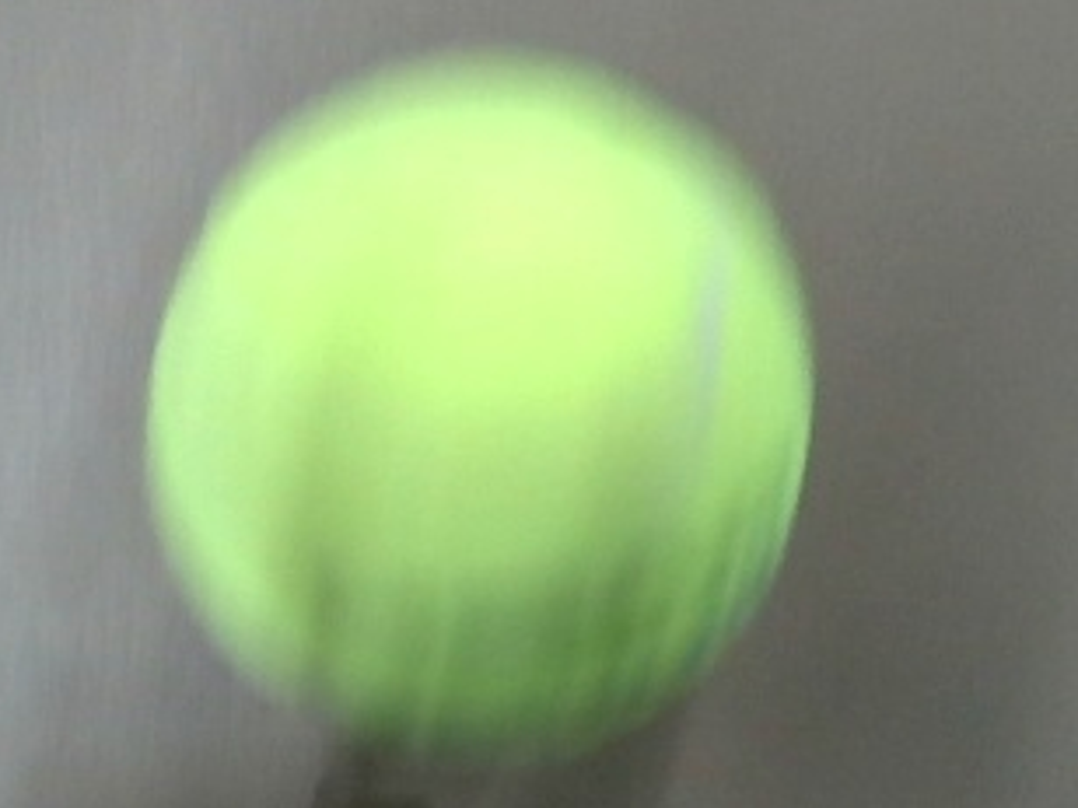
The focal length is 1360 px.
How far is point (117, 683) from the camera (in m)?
0.162
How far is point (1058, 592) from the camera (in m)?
0.166
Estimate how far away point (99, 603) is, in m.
0.162
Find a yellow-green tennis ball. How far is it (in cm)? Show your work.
Position in the image: (481, 383)
Edges: (447, 751), (513, 54)
Size in pixels = √((513 − 447)² + (751 − 54)²) = 700 px
Real size ≈ 8.4 cm
Depth = focal length × real size ÷ size in pixels = 1360 × 8.4 ÷ 700 = 16.3 cm
